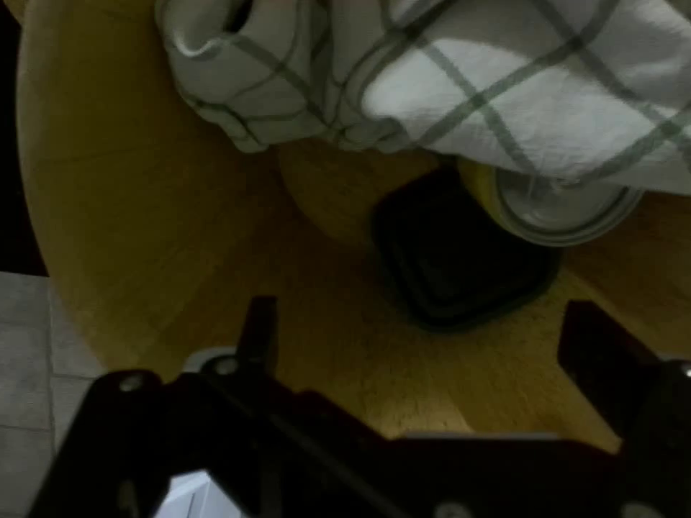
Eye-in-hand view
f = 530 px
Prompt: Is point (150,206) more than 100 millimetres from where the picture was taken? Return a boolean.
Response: true

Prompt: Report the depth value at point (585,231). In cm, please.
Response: 19.3

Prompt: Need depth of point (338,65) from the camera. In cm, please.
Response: 20.6

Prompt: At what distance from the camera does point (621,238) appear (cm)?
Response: 28.1

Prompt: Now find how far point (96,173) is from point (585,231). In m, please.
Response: 0.176

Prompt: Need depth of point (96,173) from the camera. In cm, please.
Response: 18.6

